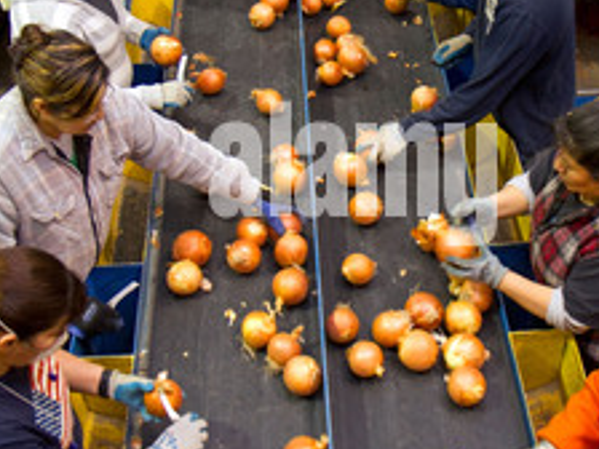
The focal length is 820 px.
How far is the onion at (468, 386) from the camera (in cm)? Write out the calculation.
Edge pixels: (466, 364), (466, 408)
True span: about 14.3 cm
Span in pixels = 408 - 364 = 44 px
Depth = focal length * true span / span in pixels = 820 * 14.3 / 44 = 266.5 cm
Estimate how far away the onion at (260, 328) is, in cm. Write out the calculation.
Edge pixels: (258, 309), (258, 351)
True span: about 14.3 cm
Span in pixels = 351 - 309 = 42 px
Depth = focal length * true span / span in pixels = 820 * 14.3 / 42 = 279.2 cm
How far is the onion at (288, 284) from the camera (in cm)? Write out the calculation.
Edge pixels: (290, 266), (290, 307)
True span: about 14.4 cm
Span in pixels = 307 - 266 = 41 px
Depth = focal length * true span / span in pixels = 820 * 14.4 / 41 = 288.0 cm
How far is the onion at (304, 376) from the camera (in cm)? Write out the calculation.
Edge pixels: (301, 354), (301, 398)
True span: about 14.1 cm
Span in pixels = 398 - 354 = 44 px
Depth = focal length * true span / span in pixels = 820 * 14.1 / 44 = 262.8 cm
